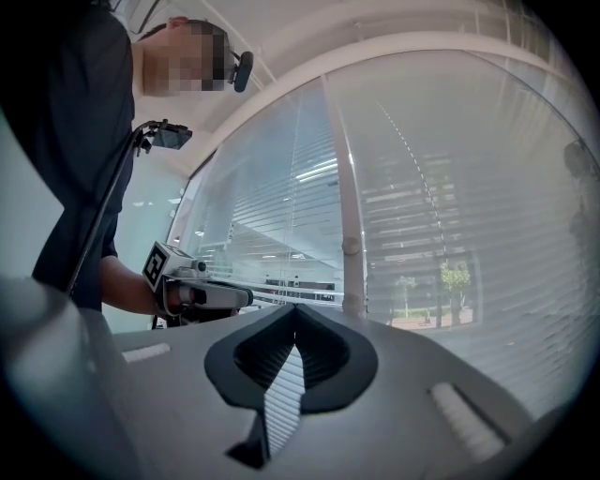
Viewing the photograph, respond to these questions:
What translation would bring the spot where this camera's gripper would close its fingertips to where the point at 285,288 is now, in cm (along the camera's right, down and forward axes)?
(-1.8, 7.1, 21.4)

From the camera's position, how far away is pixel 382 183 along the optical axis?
0.846ft

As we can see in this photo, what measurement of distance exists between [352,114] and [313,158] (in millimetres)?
204

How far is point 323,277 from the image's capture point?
27.6cm

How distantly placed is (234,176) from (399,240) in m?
0.740

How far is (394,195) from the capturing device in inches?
9.39

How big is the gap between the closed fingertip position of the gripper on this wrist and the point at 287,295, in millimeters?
222

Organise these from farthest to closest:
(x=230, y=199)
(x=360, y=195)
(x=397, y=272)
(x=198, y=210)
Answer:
(x=198, y=210)
(x=230, y=199)
(x=360, y=195)
(x=397, y=272)

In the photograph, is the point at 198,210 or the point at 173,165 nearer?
the point at 198,210

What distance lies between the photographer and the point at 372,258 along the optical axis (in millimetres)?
229

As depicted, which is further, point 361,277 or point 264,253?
point 264,253

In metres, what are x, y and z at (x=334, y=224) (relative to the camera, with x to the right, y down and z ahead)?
(0.082, -0.023, 0.301)

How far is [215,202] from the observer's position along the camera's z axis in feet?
2.309

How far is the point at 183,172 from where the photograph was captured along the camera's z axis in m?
1.476

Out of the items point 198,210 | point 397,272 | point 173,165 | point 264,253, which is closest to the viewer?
point 397,272

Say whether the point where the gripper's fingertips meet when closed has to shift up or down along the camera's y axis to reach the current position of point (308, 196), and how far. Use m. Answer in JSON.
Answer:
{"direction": "up", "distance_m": 0.157}

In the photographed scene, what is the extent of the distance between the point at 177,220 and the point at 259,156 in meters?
1.427

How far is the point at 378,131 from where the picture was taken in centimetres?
29.4

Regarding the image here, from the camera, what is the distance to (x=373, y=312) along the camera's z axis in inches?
7.83

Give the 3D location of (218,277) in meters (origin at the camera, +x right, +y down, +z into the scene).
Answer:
(-0.288, 0.160, 0.483)

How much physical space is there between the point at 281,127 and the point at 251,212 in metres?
0.468

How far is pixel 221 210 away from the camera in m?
0.631

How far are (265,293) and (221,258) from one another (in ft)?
0.892

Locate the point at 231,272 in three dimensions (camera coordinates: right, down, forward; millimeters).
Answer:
(-221, 127, 452)

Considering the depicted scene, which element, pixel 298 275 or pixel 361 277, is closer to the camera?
pixel 361 277

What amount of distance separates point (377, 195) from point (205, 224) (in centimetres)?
77.7

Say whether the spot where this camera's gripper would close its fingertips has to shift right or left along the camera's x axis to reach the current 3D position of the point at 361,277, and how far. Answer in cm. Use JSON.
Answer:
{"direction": "right", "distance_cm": 11.2}
